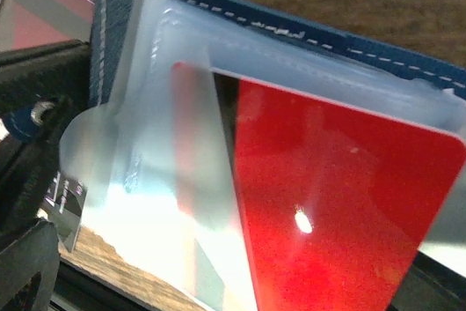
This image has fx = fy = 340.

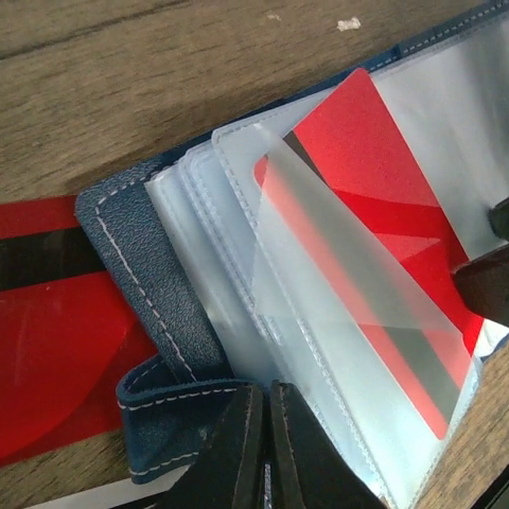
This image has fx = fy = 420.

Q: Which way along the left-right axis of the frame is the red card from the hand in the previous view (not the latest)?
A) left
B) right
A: B)
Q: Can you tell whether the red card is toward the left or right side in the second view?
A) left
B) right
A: A)
